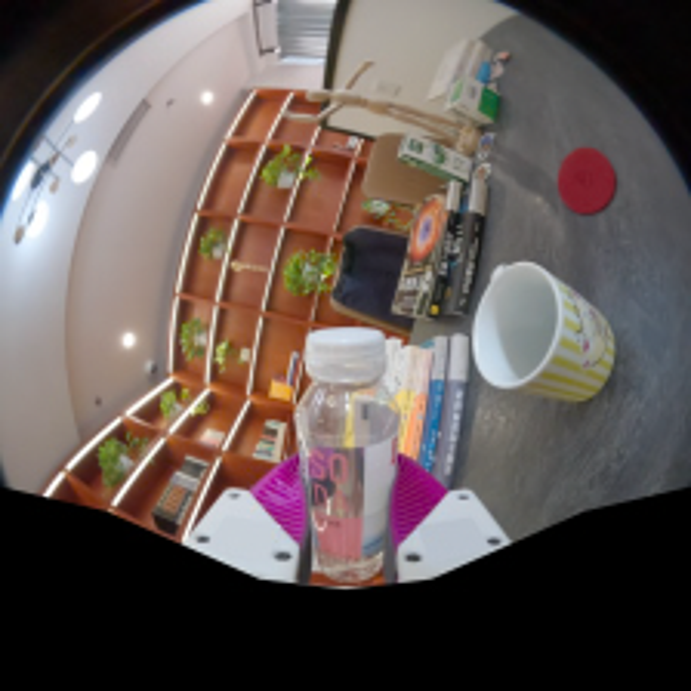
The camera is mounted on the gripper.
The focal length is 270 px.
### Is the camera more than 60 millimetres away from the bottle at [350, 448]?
Yes.

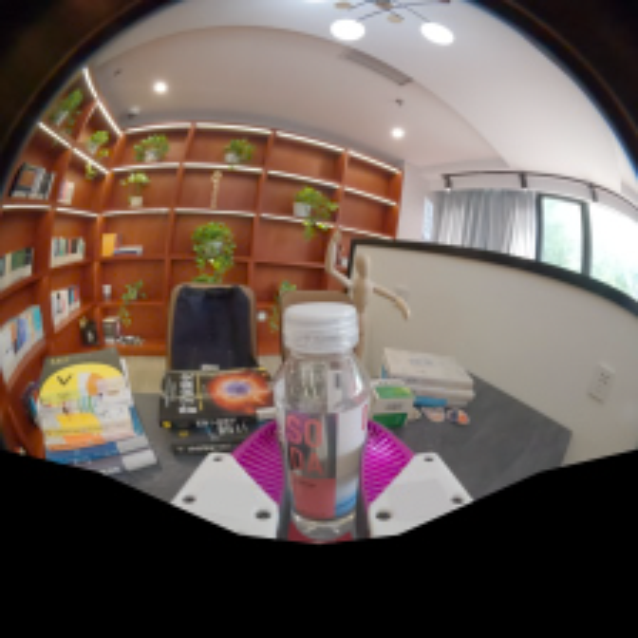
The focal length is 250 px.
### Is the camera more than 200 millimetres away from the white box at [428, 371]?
Yes.

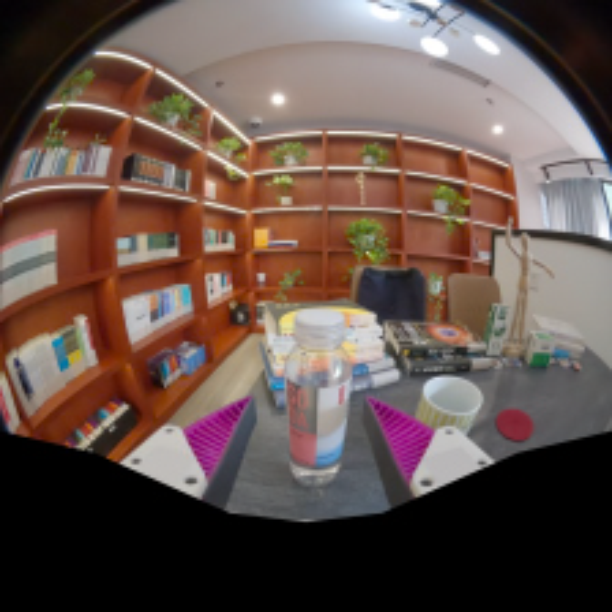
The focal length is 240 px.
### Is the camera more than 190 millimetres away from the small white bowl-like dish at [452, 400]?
Yes.

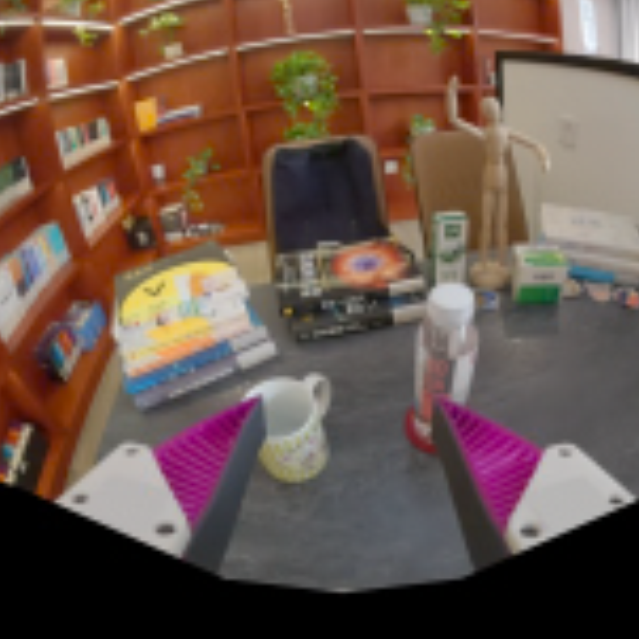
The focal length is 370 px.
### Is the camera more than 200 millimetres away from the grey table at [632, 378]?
Yes.

